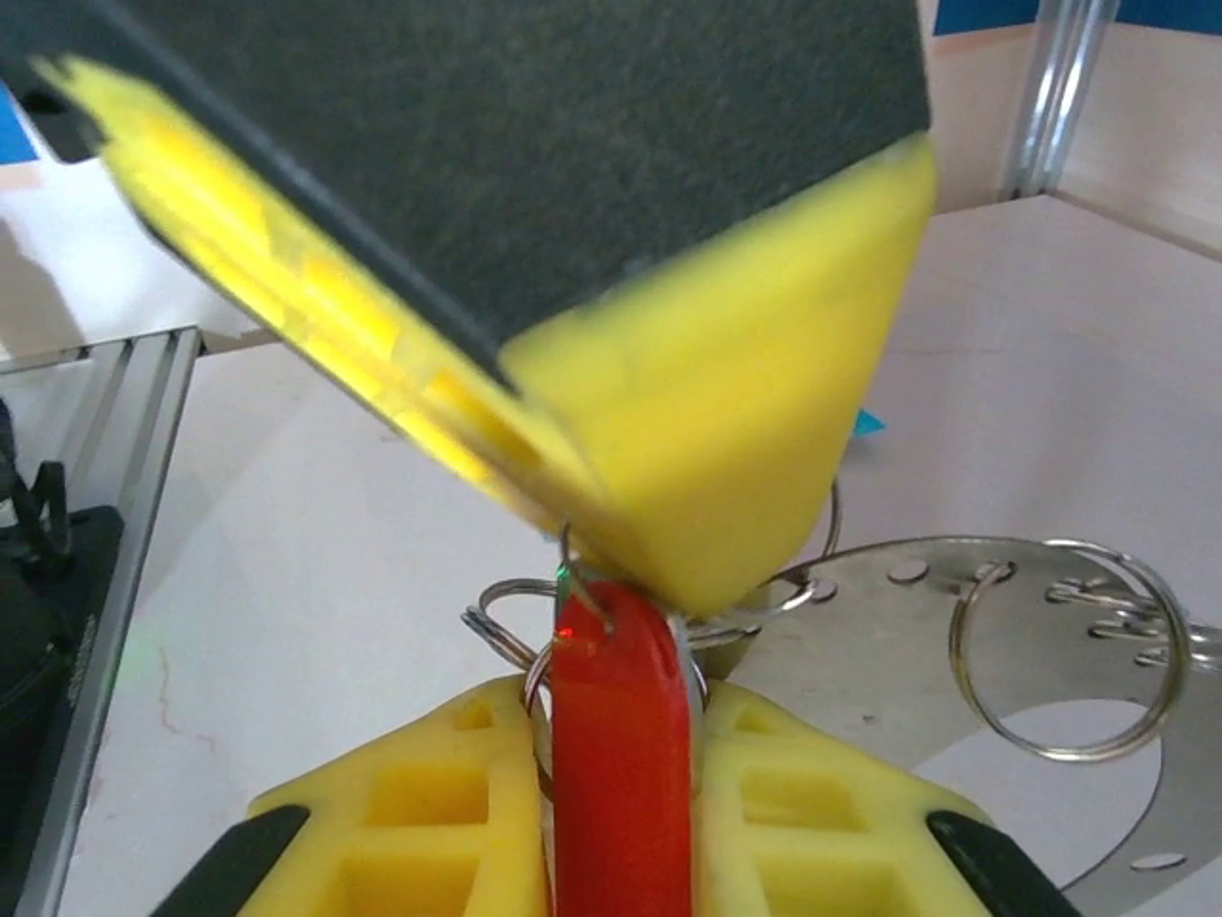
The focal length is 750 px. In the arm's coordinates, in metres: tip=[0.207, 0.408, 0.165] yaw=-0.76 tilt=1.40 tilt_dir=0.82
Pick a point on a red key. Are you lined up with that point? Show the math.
Red key: at (621, 784)
Spot straight below the gripper: below the image
Gap right in the image ≈ 0.001 m
Gap up in the image ≈ -0.020 m (measured parallel to the ground, though from here the point appears above the landing spot)
Image right, in the arm's axes = (cos(yaw), sin(yaw)) = (cos(-0.76), sin(-0.76)) = (0.725, -0.689)
Image up, in the arm's axes = (-sin(yaw), cos(yaw)) = (0.689, 0.725)
Move = gap right × image right + gap up × image up = 0.001 × (0.725, -0.689) + (-0.020) × (0.689, 0.725) = (-0.013, -0.015) m
Target = tip + move = (0.207, 0.408) + (-0.013, -0.015) = (0.194, 0.393) m
Length of the move = √((-0.013)² + (-0.015)²) = 0.01985 m
Lined up (within 0.02 m)? 0.01985 < 0.02, so yes
